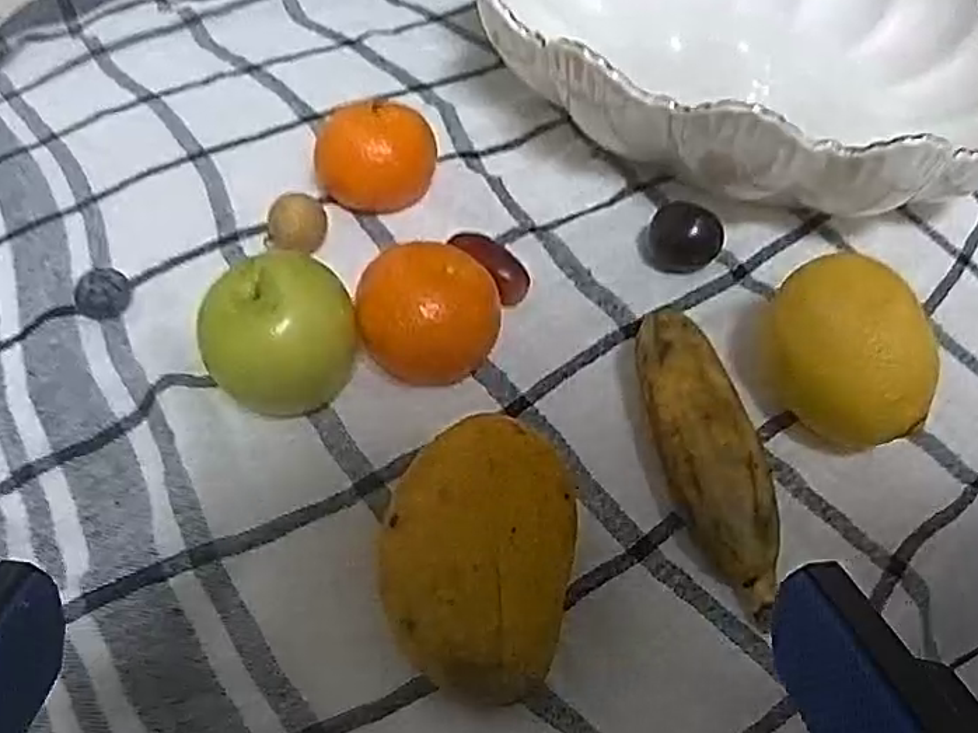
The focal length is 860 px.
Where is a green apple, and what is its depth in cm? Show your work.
Pixel: (278, 332)
Opposite edges: (217, 278), (343, 388)
Size in the image = sqrt((343 - 217)^2 + (388 - 278)^2) = 167 px
Physical size ≈ 5.0 cm
Distance = focal length * physical size / size in the image = 860 * 5.0 / 167 = 25.7 cm
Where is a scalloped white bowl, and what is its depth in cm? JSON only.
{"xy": [765, 59], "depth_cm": 42.6}
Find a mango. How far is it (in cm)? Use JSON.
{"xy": [481, 552], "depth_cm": 20.2}
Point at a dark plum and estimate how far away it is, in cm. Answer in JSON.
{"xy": [681, 237], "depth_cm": 30.1}
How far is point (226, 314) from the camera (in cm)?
24.8
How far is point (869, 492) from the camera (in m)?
0.243
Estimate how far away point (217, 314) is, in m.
0.249
